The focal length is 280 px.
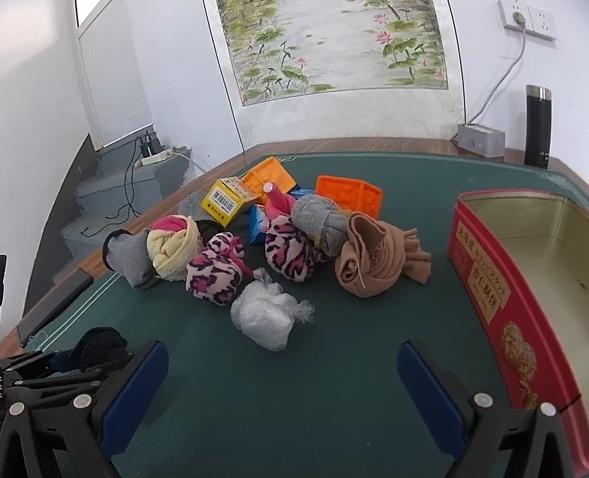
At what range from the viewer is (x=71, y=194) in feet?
4.28

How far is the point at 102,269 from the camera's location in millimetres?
355

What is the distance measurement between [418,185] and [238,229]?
0.28m

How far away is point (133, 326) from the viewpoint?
232mm

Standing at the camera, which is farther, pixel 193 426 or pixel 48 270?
pixel 48 270

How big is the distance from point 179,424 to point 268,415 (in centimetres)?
6.3

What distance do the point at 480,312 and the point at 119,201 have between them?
1382 mm

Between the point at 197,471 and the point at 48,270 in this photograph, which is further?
the point at 48,270

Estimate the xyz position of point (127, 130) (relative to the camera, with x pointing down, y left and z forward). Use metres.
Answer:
(-0.638, 0.928, 1.258)

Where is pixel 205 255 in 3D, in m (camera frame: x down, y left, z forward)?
(0.014, 0.079, 0.236)

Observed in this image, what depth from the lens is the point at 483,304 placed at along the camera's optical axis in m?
0.17

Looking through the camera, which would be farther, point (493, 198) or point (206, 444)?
point (493, 198)

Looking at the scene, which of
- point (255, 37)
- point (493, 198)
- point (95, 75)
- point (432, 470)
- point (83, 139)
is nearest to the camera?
point (432, 470)

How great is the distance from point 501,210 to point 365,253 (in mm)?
179

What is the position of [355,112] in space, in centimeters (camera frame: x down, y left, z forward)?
(-37.0, -18.0, 72.4)

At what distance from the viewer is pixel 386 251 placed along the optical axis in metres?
0.20

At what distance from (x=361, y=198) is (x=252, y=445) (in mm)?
222

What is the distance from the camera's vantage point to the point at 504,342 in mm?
132

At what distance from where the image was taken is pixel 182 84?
2.908 feet

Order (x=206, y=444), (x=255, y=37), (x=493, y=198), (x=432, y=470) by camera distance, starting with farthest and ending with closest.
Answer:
(x=255, y=37)
(x=493, y=198)
(x=206, y=444)
(x=432, y=470)

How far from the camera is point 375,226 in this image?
173mm

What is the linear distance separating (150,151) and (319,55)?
81.5 cm

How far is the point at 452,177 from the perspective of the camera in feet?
1.33
